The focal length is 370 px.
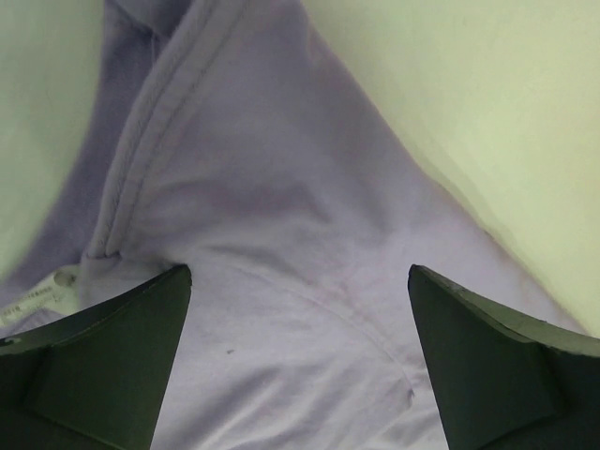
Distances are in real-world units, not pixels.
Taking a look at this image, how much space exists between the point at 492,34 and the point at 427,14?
3.1cm

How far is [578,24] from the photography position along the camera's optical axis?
0.148 m

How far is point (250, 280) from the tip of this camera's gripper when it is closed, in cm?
2.3

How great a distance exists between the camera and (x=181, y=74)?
11.0 centimetres

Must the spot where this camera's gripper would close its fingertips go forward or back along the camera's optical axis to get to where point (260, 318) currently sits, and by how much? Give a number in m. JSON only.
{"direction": "forward", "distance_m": 0.023}

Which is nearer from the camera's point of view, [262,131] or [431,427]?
[262,131]

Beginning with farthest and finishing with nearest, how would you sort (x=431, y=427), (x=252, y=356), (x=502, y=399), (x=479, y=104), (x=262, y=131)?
(x=431, y=427) > (x=252, y=356) > (x=479, y=104) > (x=262, y=131) > (x=502, y=399)

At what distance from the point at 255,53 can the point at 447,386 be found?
118 mm

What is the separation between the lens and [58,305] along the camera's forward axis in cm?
13.6

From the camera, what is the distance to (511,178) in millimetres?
183

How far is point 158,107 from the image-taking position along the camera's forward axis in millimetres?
112

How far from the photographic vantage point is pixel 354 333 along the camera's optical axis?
20.3 cm

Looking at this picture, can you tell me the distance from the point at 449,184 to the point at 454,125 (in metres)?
0.029

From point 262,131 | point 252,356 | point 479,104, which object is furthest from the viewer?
point 252,356

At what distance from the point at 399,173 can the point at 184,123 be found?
8.9 cm

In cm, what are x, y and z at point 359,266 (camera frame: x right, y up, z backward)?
(2.7, -1.7, -17.7)

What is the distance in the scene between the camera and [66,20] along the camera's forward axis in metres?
0.096

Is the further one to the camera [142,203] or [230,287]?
[230,287]

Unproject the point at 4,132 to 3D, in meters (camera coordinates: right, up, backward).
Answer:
(-0.086, 0.028, -0.105)

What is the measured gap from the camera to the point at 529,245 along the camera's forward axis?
21.7cm

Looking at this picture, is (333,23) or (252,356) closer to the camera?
(333,23)

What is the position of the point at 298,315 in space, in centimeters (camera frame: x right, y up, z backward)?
(-0.2, -4.1, -17.9)

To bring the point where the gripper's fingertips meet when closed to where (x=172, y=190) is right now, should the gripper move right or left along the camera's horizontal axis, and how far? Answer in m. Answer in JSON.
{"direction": "left", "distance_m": 0.044}

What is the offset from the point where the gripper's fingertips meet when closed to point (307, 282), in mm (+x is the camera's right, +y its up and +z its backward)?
(4, -7, -20)

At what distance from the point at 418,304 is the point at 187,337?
0.102 meters

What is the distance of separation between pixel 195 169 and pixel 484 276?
6.96 inches

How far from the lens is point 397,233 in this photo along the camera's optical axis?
0.574ft
